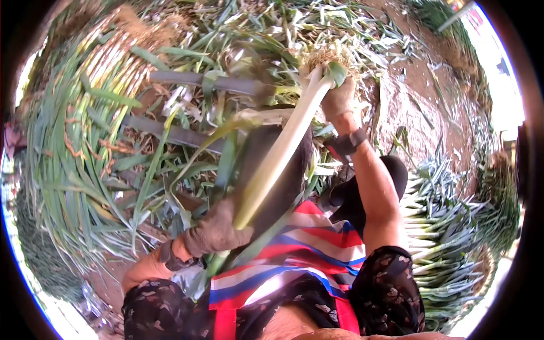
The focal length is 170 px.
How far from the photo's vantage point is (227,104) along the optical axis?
0.738 m

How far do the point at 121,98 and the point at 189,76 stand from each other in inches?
10.64

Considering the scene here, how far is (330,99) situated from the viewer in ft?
0.933

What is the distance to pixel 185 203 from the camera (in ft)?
1.403

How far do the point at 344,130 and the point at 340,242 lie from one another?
242mm

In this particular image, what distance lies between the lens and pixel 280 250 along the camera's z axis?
1.022 feet

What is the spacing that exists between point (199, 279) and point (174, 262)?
9.3cm

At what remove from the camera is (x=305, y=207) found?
0.408 m

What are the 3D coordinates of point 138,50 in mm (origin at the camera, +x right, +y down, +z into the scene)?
(-430, -395, 376)

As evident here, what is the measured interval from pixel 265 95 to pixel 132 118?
0.470 meters

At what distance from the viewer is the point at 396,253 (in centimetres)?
18.1

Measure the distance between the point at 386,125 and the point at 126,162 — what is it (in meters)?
1.208

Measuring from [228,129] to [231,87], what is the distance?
0.140 m

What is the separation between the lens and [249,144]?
0.416 m

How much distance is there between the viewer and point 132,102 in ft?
1.442

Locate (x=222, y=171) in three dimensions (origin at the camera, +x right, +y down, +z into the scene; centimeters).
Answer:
(-10.7, 1.5, 43.8)

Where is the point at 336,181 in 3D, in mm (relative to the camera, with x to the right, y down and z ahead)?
(341, 75, 770)

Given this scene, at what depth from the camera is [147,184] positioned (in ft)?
1.399
